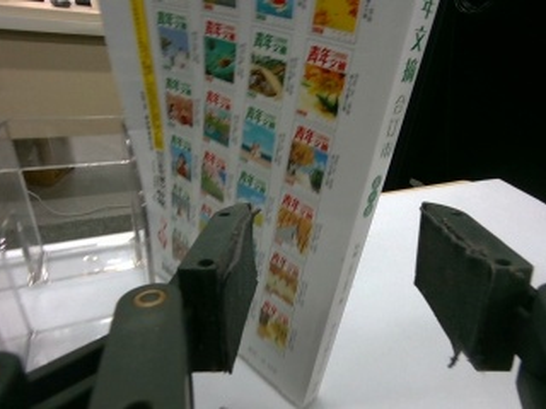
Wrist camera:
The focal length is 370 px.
The front-to-back separation from the point at column 408, row 84 back to the point at column 342, row 203 is 1.1 inches.
Between the point at column 401, row 62 and the point at column 519, row 247, the one that comes first in depth is the point at column 401, row 62.
The depth of the point at column 319, row 309 is 7.8 inches.
The camera sees the point at column 393, row 205 at a depth of 18.7 inches.
The point at column 449, row 144 lies at roughly 54.8 inches from the camera.
As the crow flies, the point at column 401, row 62 to the point at column 408, row 84 is 0.5 inches.
Measured in 3D, the distance from the point at column 519, row 247 to the point at column 393, row 205 is 6.2 inches.
